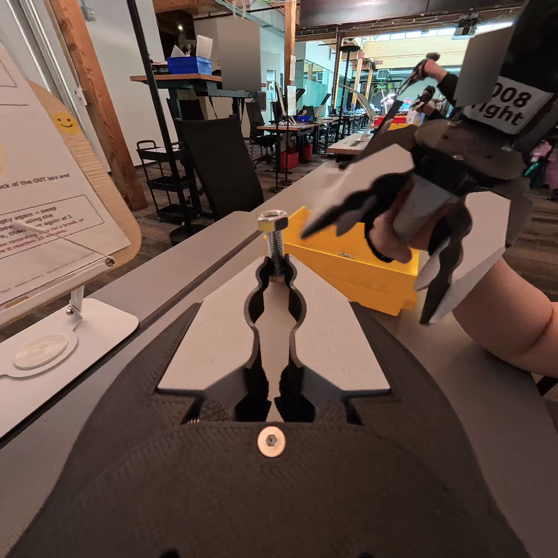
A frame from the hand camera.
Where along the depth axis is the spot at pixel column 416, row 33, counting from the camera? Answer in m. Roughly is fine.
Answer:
Close to 4.96 meters.
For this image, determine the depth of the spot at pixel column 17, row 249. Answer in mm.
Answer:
Roughly 254 millimeters from the viewpoint.
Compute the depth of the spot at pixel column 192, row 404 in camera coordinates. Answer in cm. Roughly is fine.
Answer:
Maybe 6 centimeters.
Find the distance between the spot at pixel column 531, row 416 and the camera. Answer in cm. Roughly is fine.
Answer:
It's 29 centimeters away.
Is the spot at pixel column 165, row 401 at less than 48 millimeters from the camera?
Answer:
no
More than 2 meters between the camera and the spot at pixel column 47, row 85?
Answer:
yes
